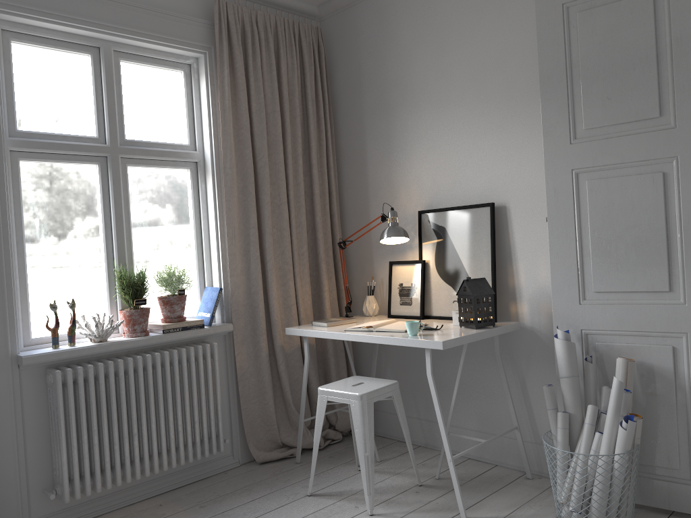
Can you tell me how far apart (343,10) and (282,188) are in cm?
126

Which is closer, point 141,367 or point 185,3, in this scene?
point 141,367

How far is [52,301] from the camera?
289cm

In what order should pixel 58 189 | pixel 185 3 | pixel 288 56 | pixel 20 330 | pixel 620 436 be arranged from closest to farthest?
1. pixel 620 436
2. pixel 20 330
3. pixel 58 189
4. pixel 185 3
5. pixel 288 56

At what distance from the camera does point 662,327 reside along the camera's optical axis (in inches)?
97.7

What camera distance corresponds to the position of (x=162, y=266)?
3296 millimetres

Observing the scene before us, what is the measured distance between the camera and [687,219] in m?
2.41

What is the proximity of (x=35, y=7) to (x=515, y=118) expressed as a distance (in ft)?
7.66

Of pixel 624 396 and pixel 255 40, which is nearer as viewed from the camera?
pixel 624 396

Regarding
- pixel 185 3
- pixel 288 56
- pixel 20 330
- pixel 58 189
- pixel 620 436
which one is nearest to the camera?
pixel 620 436

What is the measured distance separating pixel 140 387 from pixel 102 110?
1.42 meters

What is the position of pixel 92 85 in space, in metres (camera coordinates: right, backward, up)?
(-1.29, -3.05, 0.87)

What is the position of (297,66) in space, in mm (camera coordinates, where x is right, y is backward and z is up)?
(-302, -3746, 1193)

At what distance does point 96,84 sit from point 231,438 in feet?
6.72

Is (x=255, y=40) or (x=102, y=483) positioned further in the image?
(x=255, y=40)

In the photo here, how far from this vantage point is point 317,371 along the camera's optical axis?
144 inches

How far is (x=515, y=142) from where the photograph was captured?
302cm

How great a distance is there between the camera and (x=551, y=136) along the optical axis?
272 cm

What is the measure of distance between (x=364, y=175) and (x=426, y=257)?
746 mm

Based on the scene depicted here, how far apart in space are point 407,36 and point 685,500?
2705mm

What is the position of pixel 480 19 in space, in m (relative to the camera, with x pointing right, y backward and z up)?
(0.70, -3.13, 1.24)

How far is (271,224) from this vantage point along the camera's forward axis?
347cm

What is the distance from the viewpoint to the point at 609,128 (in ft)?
8.45
